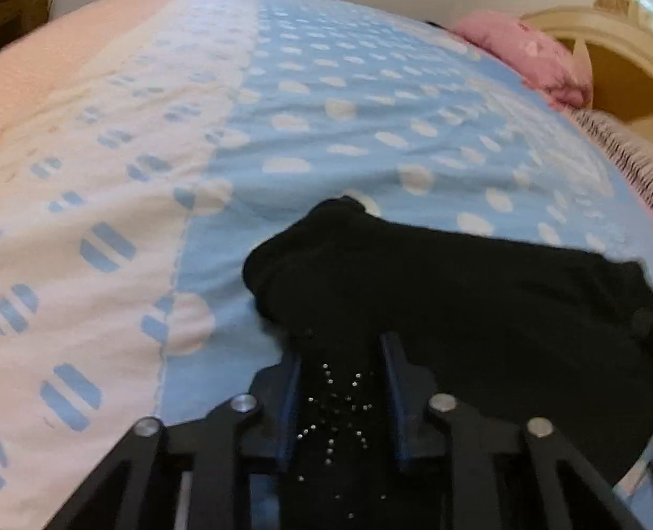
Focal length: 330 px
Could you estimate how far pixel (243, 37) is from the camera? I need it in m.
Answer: around 0.366 m
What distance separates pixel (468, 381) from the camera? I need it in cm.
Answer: around 11.1 cm
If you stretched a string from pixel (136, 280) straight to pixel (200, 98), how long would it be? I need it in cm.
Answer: around 18.2 cm
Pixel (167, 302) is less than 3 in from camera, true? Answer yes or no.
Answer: no
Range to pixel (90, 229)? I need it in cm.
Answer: around 13.2 cm
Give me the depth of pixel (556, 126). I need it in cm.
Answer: around 52.1 cm
